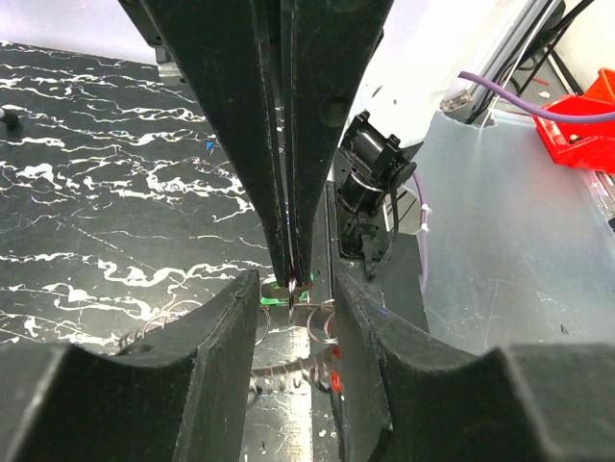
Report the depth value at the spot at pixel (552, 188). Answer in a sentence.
From the look of it, the spot at pixel (552, 188) is 26.3 inches from the camera.
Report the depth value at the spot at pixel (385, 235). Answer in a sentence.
From the look of it, the spot at pixel (385, 235) is 20.6 inches from the camera.
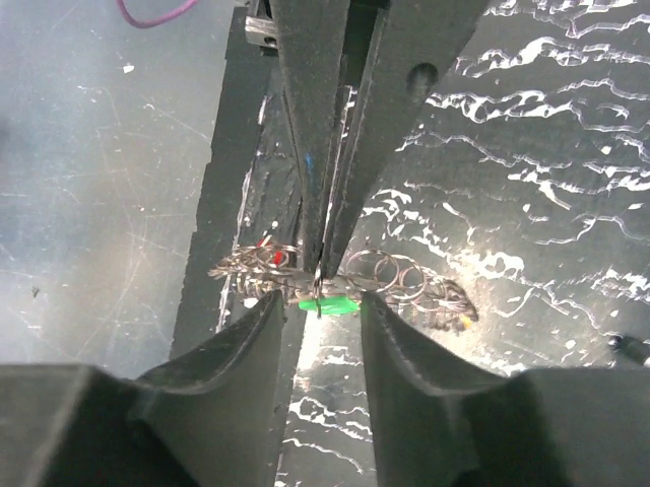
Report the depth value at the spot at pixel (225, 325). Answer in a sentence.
From the look of it, the spot at pixel (225, 325) is 17.6 inches from the camera.
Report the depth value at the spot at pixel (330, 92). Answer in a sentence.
From the look of it, the spot at pixel (330, 92) is 4.2 inches from the camera.
